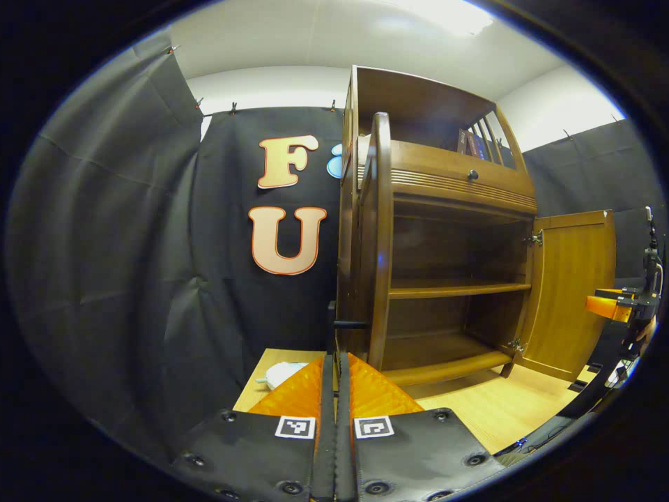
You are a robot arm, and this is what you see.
What's the camera depth reading for the spot at (x=504, y=183)?
A) 229 mm B) 454 mm C) 902 mm D) 1792 mm
Answer:
B
What's the camera depth reading for the spot at (x=158, y=263)?
A) 614 mm B) 1039 mm
Answer:
A
What's the camera depth reading for the spot at (x=185, y=213)?
A) 366 mm B) 524 mm C) 256 mm D) 749 mm
Answer:
D
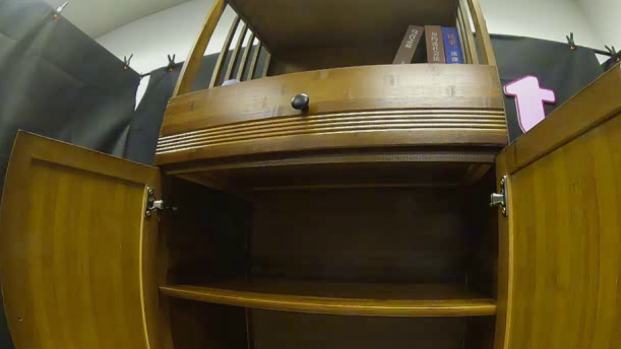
What's the camera depth reading for the spot at (x=190, y=118)?
A) 524 mm B) 890 mm C) 308 mm D) 181 mm
Answer:
A
What's the camera depth reading for the spot at (x=399, y=222)?
A) 1100 mm B) 1632 mm C) 741 mm D) 499 mm
Answer:
C
What's the camera depth reading for the spot at (x=569, y=134)?
A) 292 mm B) 204 mm
Answer:
B
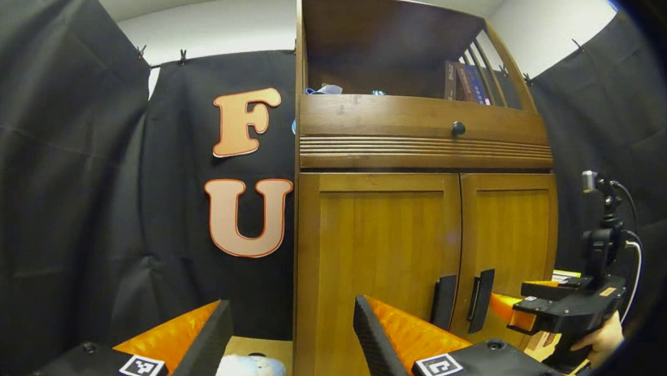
What's the camera depth reading for the spot at (x=140, y=255)?
A) 1284 mm B) 2334 mm C) 706 mm
Answer:
C
What's the camera depth reading for the spot at (x=112, y=235)?
A) 59 mm B) 613 mm C) 128 mm D) 280 mm
Answer:
B
What's the camera depth reading for the spot at (x=457, y=297)?
A) 383 mm B) 735 mm C) 1412 mm
Answer:
A
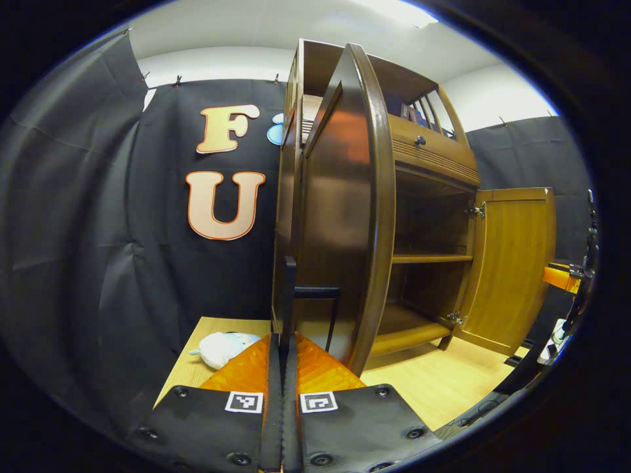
What's the camera depth reading for the spot at (x=183, y=331)?
A) 1093 mm B) 768 mm C) 1556 mm
Answer:
B
What's the camera depth reading for the spot at (x=439, y=137)?
A) 900 mm B) 1783 mm C) 230 mm D) 455 mm
Answer:
D
What's the camera depth reading for the spot at (x=144, y=126)?
A) 584 mm B) 305 mm
Answer:
A
